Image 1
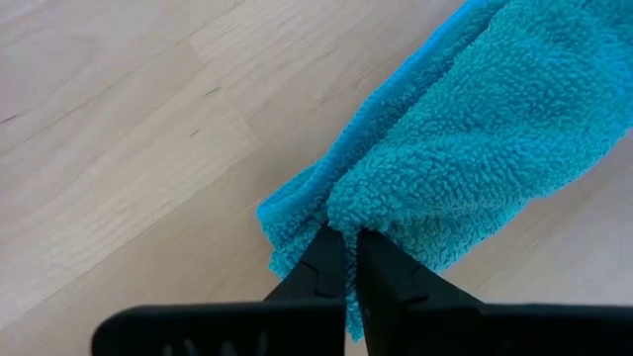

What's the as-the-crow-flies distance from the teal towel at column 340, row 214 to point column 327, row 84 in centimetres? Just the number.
4.7

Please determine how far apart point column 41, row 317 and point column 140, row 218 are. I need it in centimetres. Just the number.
4.5

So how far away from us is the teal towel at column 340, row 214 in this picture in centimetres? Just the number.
9.1

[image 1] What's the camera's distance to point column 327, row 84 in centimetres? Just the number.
11.0

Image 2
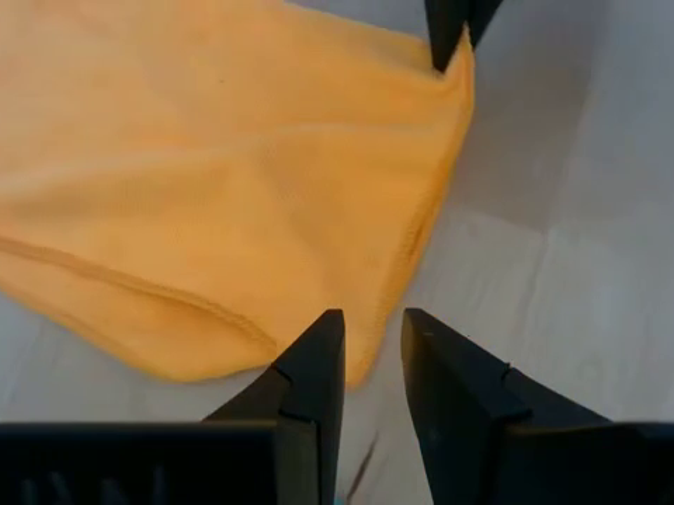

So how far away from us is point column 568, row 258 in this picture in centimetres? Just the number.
20.2

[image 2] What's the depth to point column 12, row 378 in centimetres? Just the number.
20.1

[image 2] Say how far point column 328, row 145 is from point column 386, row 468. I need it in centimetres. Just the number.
14.3

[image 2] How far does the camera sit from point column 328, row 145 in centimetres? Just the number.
21.5

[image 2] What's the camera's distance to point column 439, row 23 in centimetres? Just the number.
20.4

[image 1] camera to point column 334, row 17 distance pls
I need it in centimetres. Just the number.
11.0

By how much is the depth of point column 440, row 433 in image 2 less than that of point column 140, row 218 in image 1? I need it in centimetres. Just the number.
2.8

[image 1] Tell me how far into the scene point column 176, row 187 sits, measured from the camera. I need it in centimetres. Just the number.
10.6

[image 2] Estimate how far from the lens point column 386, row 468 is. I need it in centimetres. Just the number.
18.0

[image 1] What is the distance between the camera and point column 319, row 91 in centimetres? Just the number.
11.0

